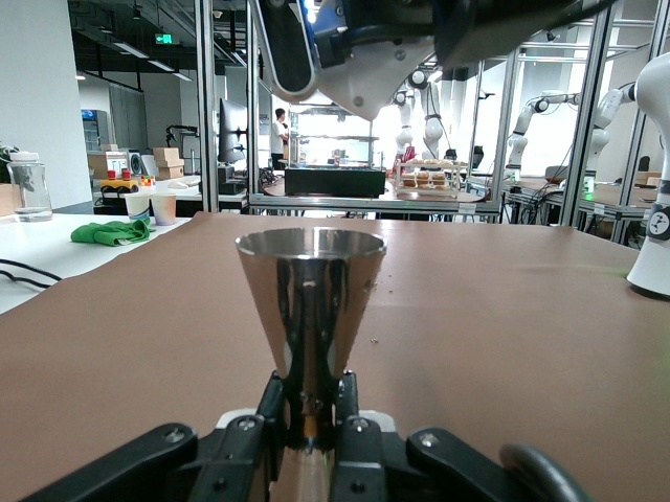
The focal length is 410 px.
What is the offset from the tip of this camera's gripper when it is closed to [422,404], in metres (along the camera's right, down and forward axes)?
(0.086, 0.071, 0.199)

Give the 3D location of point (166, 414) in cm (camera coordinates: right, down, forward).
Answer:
(-14.2, 13.2, 33.5)

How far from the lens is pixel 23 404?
34.1 centimetres

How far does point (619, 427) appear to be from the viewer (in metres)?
0.338

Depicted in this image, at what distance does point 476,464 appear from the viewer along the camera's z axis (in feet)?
0.333

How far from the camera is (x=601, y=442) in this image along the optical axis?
12.55 inches

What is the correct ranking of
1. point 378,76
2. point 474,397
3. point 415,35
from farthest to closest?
1. point 474,397
2. point 378,76
3. point 415,35

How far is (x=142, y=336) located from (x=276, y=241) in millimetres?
404

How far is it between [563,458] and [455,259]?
0.583 meters

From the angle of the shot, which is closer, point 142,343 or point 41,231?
point 142,343

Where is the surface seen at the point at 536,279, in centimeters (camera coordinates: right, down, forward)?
(36.2, 4.4, 73.7)

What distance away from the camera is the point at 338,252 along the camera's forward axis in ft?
0.461

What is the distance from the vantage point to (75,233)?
3.079 feet

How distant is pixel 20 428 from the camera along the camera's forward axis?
1.024ft

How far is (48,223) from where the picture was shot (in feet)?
3.752

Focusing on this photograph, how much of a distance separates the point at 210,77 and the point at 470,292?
0.988 metres

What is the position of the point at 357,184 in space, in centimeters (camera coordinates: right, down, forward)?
(9.3, -34.1, 195.4)

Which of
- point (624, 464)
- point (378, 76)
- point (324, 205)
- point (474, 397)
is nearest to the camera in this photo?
point (378, 76)

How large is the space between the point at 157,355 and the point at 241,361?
91mm

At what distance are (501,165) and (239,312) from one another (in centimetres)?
169.4

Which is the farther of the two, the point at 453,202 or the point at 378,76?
the point at 453,202

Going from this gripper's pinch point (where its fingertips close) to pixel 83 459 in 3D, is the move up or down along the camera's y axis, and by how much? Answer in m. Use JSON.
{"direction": "down", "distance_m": 0.082}

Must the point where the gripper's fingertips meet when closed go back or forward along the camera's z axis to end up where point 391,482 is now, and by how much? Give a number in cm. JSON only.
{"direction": "back", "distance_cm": 5.8}

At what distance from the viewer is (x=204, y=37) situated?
1155 mm

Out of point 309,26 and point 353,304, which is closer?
point 353,304

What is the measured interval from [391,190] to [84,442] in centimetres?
211.7

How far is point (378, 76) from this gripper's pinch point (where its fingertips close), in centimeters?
20.3
